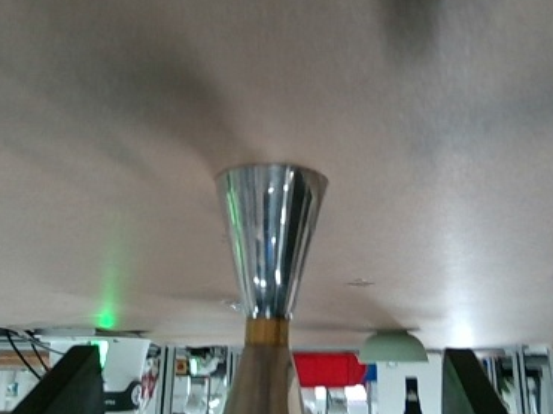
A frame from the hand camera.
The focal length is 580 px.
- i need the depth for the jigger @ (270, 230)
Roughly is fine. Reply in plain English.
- Roughly 8 inches.
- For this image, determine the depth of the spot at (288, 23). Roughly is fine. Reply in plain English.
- 4 inches or so.
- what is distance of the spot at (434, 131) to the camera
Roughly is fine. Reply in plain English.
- It's roughly 6 inches from the lens.
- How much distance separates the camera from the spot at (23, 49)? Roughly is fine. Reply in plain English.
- The spot at (23, 49) sits about 5 inches away.
